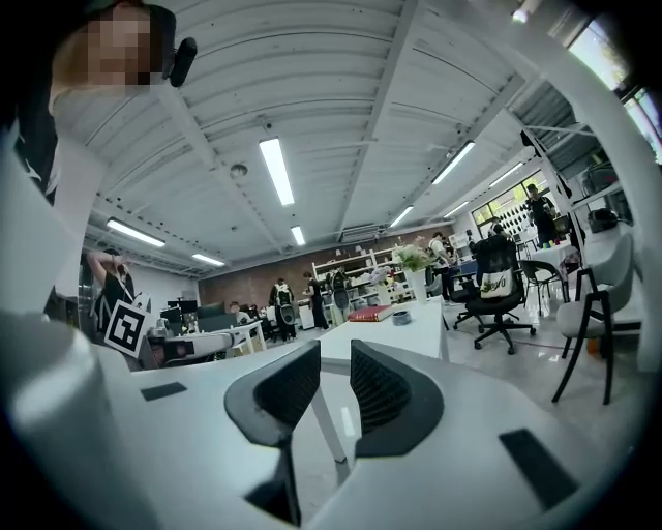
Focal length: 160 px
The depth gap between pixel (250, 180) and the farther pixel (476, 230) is 2.0 m.
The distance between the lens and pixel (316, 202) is 3.2 m.
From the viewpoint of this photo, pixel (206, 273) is 4.4 m away.
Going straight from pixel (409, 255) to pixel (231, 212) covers 3.1 m.
